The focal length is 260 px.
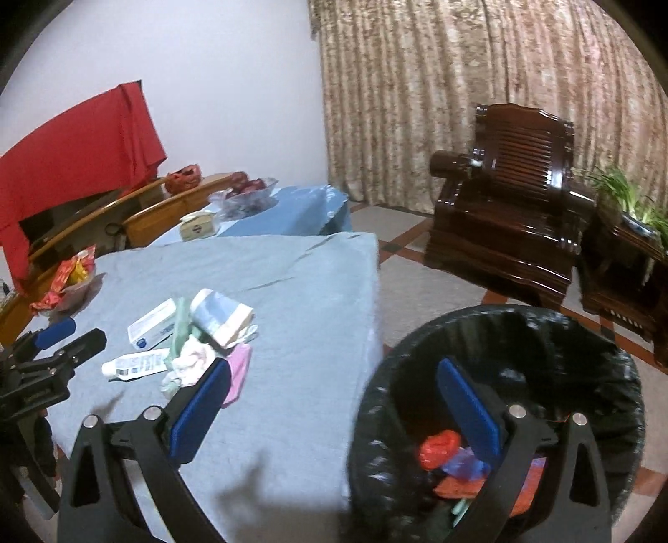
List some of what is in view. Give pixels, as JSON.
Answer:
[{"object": "black-lined trash bin", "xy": [585, 334]}]

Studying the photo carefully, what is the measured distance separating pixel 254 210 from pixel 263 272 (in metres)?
0.45

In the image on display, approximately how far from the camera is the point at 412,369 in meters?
0.26

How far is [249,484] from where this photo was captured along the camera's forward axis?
0.562 ft

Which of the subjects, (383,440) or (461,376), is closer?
(461,376)

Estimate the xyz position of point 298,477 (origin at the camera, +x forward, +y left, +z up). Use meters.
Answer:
(0.175, 0.031, -0.166)

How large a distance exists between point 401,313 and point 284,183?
1.75 m

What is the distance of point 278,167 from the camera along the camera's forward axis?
6.984 feet

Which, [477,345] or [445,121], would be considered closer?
[477,345]

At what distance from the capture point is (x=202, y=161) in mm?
1592

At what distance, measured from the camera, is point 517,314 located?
0.903 ft

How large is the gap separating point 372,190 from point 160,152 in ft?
6.15

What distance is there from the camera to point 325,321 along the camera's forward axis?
34.7cm

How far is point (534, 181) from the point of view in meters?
1.13

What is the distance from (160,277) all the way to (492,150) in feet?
6.05

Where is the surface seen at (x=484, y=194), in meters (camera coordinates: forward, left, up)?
(1.401, -0.982, 0.595)

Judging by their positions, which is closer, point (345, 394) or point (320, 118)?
point (345, 394)

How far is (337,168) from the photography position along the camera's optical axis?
8.208 ft
